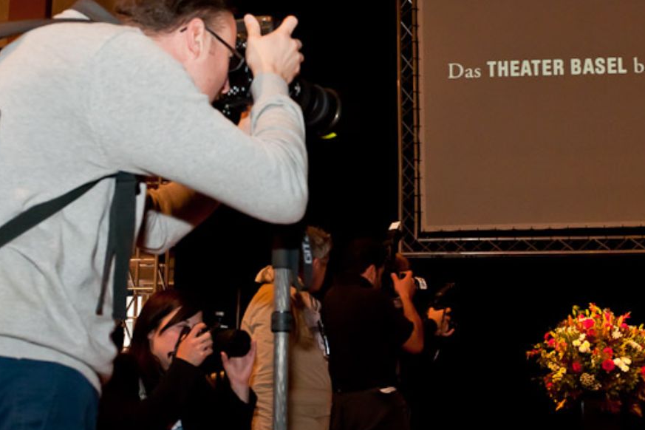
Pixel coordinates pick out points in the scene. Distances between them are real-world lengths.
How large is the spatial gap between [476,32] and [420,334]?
3030 millimetres

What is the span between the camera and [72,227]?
1064 millimetres

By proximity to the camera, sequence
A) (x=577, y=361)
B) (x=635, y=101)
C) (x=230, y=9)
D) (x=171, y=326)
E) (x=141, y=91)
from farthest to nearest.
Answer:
(x=635, y=101) > (x=577, y=361) > (x=171, y=326) > (x=230, y=9) > (x=141, y=91)

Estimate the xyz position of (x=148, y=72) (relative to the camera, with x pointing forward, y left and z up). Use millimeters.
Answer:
(1067, 199, 163)

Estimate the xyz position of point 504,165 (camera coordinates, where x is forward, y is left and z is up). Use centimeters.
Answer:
(619, -128, 35)

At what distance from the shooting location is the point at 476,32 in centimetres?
643

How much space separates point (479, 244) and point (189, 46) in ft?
17.3

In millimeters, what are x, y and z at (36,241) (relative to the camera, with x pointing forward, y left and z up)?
(1036, 318, -32)

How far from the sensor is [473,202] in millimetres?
6216

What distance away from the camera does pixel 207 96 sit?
50.4 inches

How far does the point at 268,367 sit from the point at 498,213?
3369 millimetres

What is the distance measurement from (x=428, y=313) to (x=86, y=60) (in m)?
3.77

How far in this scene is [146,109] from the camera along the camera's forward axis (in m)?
1.05

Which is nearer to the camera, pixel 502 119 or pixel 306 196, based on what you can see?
pixel 306 196

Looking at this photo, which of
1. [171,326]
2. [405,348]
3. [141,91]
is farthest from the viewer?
[405,348]

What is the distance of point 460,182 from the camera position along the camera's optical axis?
6262mm

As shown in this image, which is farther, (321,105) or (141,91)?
(321,105)

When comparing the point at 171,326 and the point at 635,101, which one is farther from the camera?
the point at 635,101

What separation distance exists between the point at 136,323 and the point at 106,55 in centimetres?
155

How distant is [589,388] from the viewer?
512 cm

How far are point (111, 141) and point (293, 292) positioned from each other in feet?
6.73

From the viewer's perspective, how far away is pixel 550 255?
240 inches

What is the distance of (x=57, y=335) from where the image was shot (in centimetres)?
102
